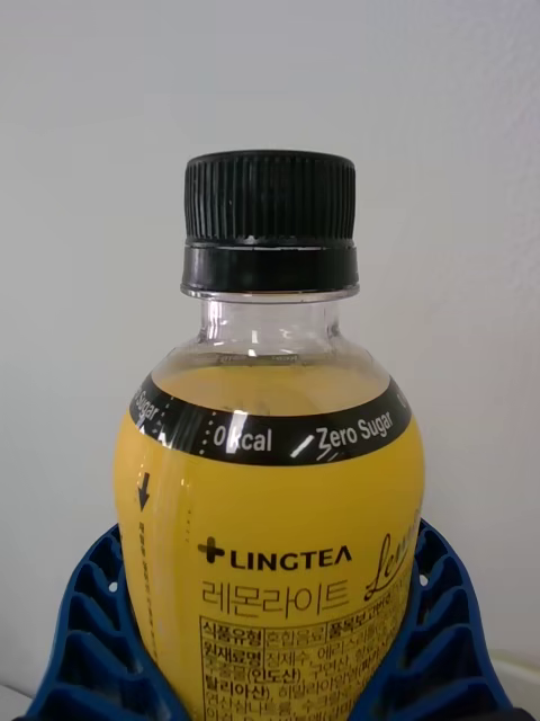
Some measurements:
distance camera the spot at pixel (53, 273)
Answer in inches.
14.0
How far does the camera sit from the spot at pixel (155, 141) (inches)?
11.7
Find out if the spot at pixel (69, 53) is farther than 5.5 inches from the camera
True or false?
True
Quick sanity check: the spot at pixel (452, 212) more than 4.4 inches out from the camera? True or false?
True
